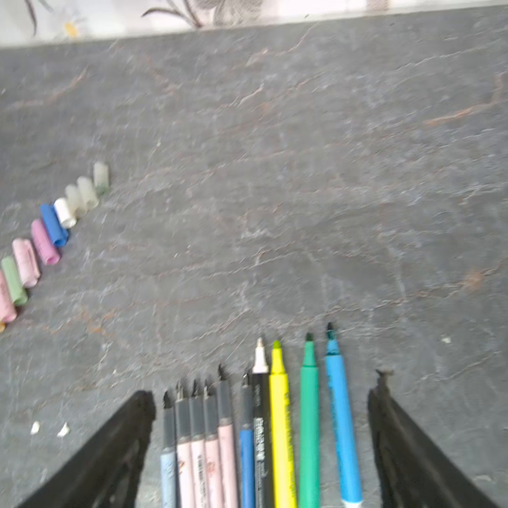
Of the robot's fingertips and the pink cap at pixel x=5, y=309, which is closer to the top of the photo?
the pink cap at pixel x=5, y=309
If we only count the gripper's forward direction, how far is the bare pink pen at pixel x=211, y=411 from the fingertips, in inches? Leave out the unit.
3.8
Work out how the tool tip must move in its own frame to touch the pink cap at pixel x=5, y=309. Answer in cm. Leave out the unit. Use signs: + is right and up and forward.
-25.9, -10.5, 18.0
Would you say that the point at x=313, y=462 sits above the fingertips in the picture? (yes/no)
no
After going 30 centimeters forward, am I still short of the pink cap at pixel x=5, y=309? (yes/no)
no
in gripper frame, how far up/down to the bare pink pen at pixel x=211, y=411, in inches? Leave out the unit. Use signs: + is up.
-5.5
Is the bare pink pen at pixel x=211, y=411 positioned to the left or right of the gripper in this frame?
left
